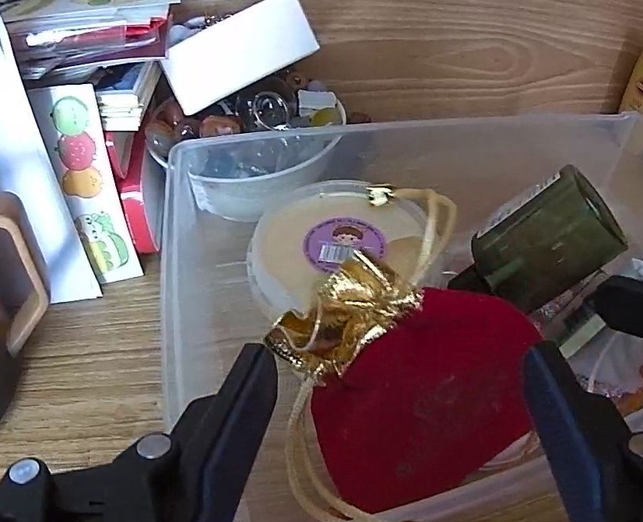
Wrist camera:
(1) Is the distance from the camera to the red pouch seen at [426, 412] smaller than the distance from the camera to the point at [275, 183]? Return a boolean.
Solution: True
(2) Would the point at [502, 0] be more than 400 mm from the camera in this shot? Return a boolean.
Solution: False
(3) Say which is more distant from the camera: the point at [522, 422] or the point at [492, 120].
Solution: The point at [492, 120].
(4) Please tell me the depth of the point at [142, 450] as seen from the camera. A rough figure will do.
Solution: Approx. 79 mm.
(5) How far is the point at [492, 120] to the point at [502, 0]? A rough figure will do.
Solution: Approx. 130 mm.
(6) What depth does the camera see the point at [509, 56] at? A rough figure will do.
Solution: Approx. 304 mm.
